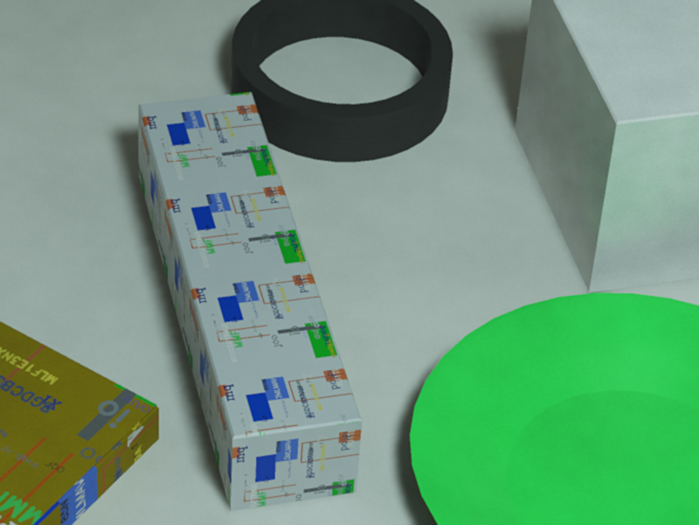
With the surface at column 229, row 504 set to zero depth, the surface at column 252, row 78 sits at 0.143 metres.
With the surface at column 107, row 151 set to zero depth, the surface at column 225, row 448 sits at -0.149 metres.
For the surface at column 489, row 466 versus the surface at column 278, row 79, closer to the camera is the surface at column 489, row 466.
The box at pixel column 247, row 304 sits 0.887 metres from the camera.
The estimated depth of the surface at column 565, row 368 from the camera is 0.913 metres.
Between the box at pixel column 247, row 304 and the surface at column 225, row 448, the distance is 0.059 metres.
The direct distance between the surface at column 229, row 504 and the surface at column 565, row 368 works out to 0.141 metres.
